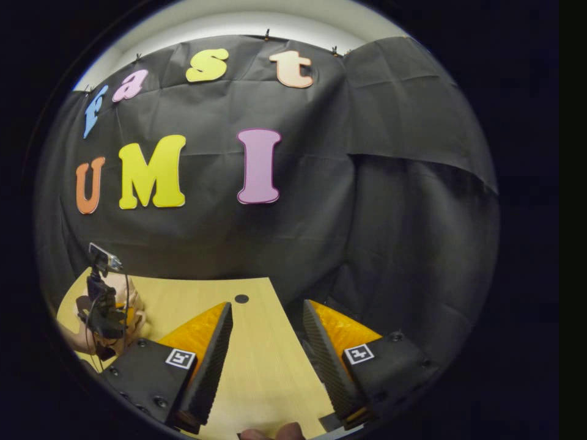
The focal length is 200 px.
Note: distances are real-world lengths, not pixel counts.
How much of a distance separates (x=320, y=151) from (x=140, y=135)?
0.762 metres

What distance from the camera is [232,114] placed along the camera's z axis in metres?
0.666

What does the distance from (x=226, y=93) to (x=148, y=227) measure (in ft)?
2.299

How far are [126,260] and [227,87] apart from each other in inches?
37.73

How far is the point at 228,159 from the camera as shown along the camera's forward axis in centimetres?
70.2

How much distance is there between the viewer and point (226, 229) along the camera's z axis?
2.508 ft

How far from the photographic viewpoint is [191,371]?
0.165 feet

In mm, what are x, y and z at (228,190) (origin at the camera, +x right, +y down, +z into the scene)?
(-239, -130, 728)

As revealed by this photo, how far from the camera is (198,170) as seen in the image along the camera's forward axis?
0.677 meters

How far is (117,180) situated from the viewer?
58.7 centimetres

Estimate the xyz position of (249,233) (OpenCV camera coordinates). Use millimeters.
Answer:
(-178, 61, 800)

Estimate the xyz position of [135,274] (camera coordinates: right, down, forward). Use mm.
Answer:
(-713, 270, 675)

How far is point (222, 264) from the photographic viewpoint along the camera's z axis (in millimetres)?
794

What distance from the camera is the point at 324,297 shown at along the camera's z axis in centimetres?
102.7

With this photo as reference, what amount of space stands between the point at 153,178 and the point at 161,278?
1.640 feet

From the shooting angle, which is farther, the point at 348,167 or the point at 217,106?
the point at 348,167

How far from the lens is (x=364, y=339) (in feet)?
0.283

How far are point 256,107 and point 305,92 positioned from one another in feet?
0.807

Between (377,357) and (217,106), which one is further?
(217,106)

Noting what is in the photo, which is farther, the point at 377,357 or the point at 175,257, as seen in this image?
the point at 175,257

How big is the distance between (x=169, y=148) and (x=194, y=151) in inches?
4.09
